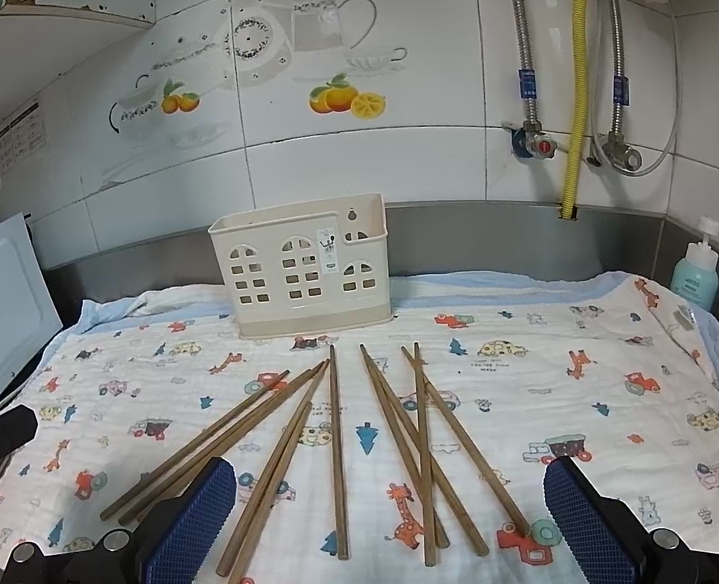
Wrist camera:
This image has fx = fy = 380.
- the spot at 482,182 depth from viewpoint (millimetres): 504
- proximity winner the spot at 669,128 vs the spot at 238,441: spot at 238,441
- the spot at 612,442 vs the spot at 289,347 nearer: spot at 612,442
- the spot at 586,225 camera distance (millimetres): 486
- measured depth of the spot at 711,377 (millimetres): 279
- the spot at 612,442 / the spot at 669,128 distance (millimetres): 510
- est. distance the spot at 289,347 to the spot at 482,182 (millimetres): 342
